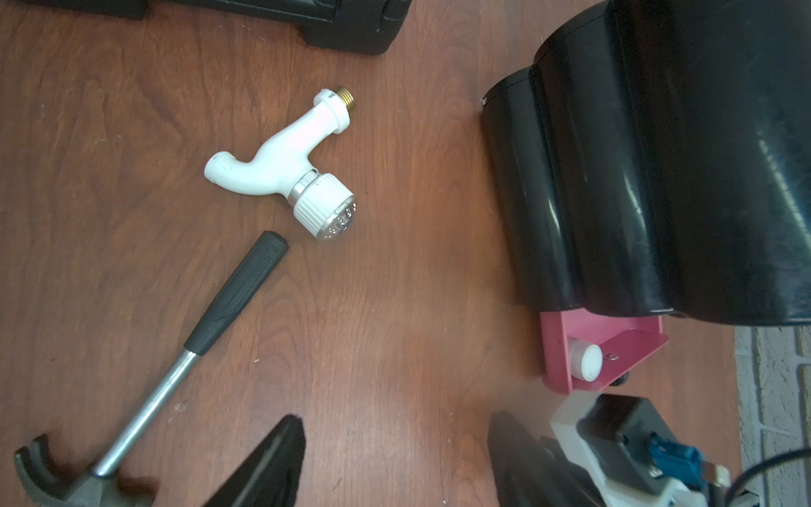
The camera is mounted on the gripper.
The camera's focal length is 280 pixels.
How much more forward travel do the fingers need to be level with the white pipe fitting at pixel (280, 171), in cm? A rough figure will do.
To be level with the white pipe fitting at pixel (280, 171), the gripper must still advance 12cm.
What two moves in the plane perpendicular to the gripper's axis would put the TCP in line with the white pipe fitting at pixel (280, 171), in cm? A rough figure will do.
The sideways and vertical offset from the gripper's axis to the white pipe fitting at pixel (280, 171) is 8cm to the left and 5cm up.
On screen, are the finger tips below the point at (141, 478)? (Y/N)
N.
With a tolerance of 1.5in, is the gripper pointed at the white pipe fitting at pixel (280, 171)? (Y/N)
N
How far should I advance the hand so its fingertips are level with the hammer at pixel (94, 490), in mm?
The approach depth from the fingertips to the hammer at pixel (94, 490) is about 13mm.
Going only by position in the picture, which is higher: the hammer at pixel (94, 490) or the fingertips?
The fingertips are higher in the picture.
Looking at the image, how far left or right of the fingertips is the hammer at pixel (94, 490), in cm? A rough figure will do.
For the fingers to line up with the hammer at pixel (94, 490), the hand should shift 15cm to the left.
